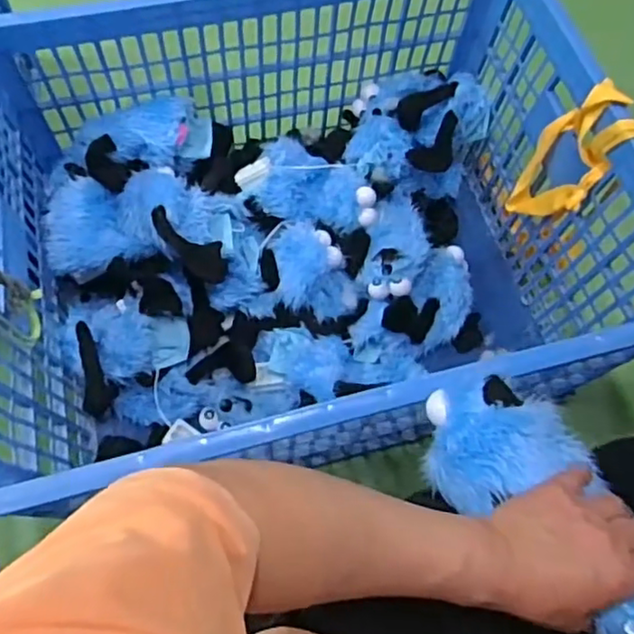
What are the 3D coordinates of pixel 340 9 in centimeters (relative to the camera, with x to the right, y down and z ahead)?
(3.7, -47.4, 88.6)

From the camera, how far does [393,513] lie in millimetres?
448

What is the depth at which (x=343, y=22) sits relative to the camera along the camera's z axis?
2.982ft

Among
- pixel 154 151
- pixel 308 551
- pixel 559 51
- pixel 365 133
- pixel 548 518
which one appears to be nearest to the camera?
pixel 308 551

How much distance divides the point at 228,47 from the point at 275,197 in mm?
252

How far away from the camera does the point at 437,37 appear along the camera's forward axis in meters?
1.00

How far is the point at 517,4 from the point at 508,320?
544 millimetres

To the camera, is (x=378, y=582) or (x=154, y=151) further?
(x=154, y=151)

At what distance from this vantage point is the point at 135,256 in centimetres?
94.0

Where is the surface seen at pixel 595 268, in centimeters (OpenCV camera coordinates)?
(40.2, -7.6, 89.6)

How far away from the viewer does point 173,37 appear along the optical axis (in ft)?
2.78

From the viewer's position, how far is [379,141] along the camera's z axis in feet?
3.44

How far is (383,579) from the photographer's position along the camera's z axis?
0.43 meters

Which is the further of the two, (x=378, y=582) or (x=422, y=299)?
(x=422, y=299)

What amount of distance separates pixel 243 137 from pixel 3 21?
46.3 centimetres

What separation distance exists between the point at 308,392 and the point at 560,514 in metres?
0.52

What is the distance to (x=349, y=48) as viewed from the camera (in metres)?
0.96

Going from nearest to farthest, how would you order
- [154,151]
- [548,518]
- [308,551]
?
1. [308,551]
2. [548,518]
3. [154,151]

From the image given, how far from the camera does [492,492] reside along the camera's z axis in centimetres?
53.9

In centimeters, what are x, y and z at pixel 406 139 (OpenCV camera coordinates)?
(15.9, -31.5, 104.7)

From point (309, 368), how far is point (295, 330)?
6.9 centimetres

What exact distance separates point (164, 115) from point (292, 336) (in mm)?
414
